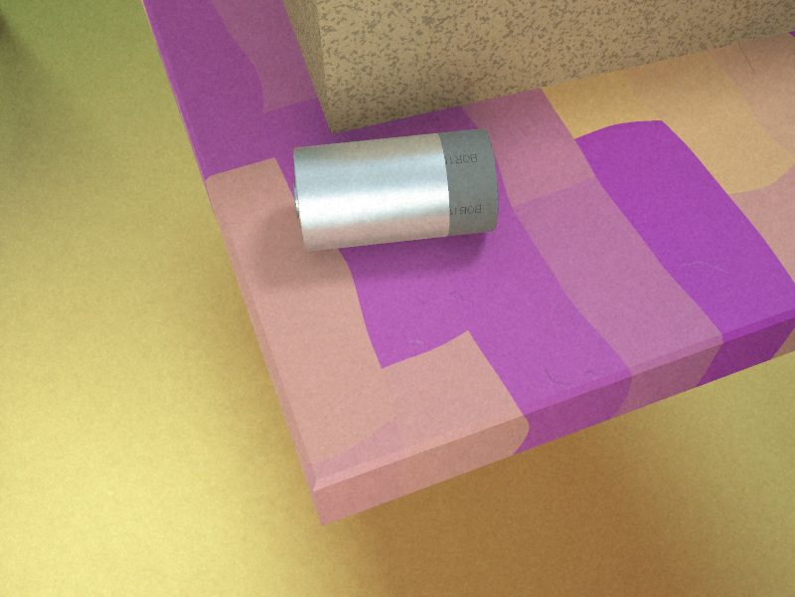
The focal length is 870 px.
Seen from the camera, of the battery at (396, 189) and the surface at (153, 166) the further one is the surface at (153, 166).
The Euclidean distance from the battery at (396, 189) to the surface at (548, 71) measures 9.8 cm.
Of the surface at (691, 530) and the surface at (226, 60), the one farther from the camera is the surface at (691, 530).
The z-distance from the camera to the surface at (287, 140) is 31.6 cm.
